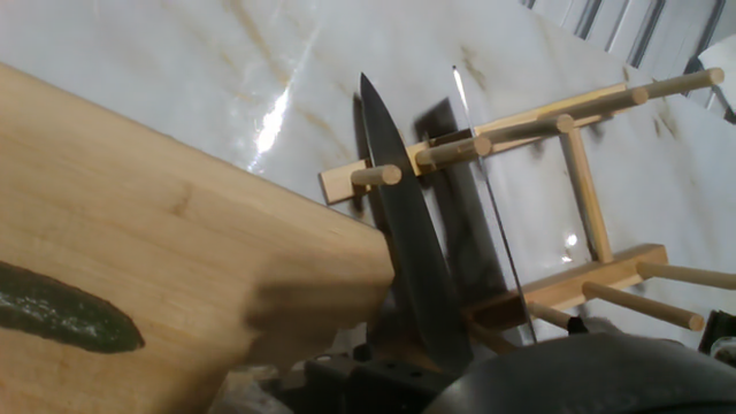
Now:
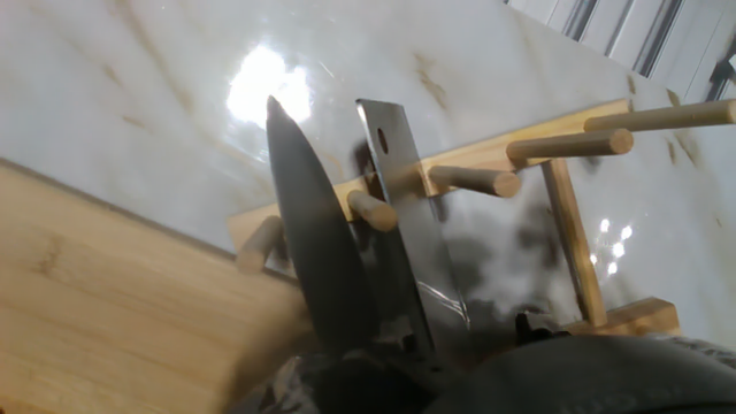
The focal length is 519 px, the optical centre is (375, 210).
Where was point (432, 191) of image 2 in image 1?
[484, 151]
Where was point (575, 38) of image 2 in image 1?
[582, 37]
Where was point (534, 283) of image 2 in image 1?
[555, 233]
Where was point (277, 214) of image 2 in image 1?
[364, 167]
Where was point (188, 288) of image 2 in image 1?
[291, 227]
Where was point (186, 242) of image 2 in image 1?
[290, 191]
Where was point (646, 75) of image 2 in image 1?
[637, 66]
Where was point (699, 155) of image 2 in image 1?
[678, 132]
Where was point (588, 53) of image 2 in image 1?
[592, 49]
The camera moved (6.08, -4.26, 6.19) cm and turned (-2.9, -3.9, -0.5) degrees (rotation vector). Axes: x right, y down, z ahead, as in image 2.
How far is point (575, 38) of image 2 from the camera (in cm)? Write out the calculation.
Match in image 1: (582, 37)
Lens distortion: small
With the camera's turn undone = (582, 37) rotated by (2.9, 3.9, 0.5) degrees = (630, 3)
Disparity in x = 630 - 575 = 55 px
Pixels from centre = 630 - 375 = 255 px
Depth = (focal length * move right - pixels from centre * move ahead) / disparity = (519 * 6.08 - 255 * 6.19) / 55 = (3155.52 - 1578.45) / 55 = 1577.07 / 55 = 28.7 cm
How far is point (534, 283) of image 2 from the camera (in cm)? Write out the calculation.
Match in image 1: (555, 233)
Lens distortion: small
With the camera's turn undone = (555, 233) rotated by (2.9, 3.9, 0.5) degrees = (595, 209)
Disparity in y = 209 - 283 = -74 px
Pixels from centre = 209 - 210 = -1 px
Depth = (focal length * move down - pixels from centre * move ahead) / disparity = (519 * (-4.26) - (-1) * 6.19) / (-74) = (-2210.94 - (-6.19)) / (-74) = -2204.75 / (-74) = 29.8 cm
